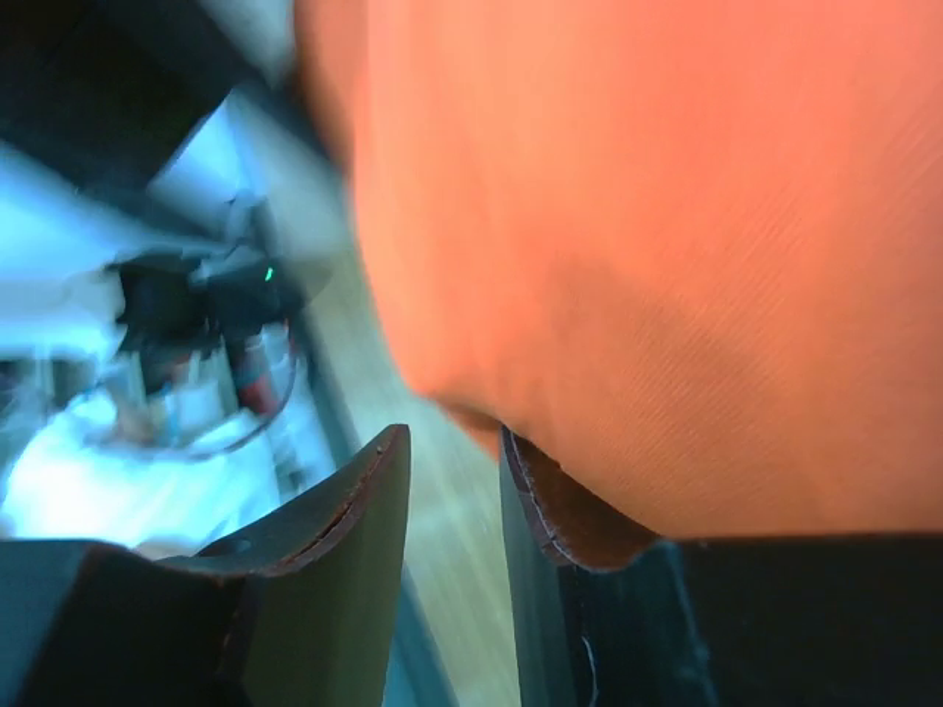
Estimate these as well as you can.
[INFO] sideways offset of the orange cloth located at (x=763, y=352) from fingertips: right by 43 mm
